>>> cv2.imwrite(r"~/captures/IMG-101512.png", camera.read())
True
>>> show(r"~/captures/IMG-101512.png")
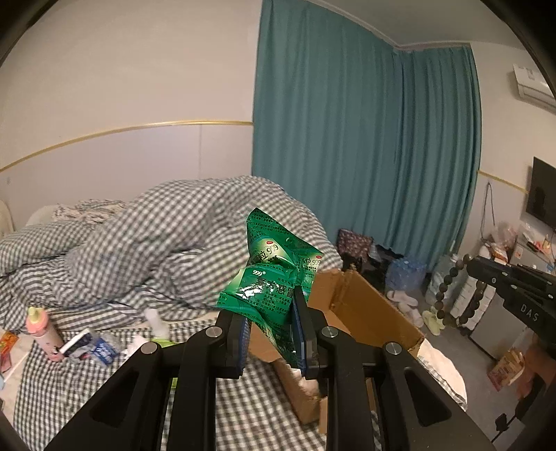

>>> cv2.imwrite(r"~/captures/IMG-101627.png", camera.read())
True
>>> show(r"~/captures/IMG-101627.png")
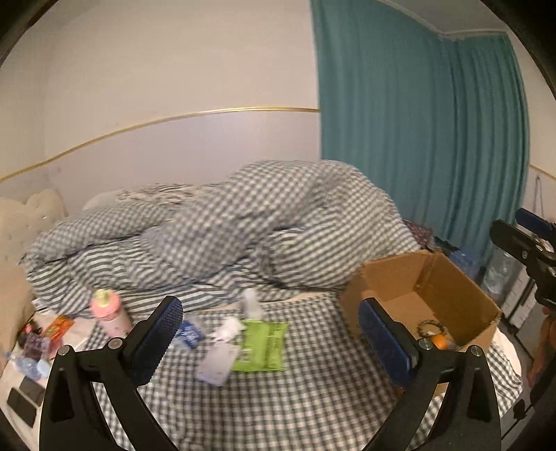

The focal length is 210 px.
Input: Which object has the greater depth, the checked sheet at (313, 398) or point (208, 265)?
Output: point (208, 265)
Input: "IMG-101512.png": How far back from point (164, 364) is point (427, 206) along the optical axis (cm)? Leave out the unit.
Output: 166
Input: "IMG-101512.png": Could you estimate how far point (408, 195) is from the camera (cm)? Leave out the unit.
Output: 188
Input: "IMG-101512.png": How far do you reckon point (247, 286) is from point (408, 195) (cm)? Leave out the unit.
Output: 235
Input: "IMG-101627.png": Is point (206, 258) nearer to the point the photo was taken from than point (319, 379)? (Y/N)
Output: N
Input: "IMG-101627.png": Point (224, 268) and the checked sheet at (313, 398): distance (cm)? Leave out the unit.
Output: 38
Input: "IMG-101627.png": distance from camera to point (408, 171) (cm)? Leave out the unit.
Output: 156
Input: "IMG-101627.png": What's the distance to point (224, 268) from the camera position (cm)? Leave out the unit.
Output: 55
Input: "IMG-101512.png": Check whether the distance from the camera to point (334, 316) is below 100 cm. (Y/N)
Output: Y
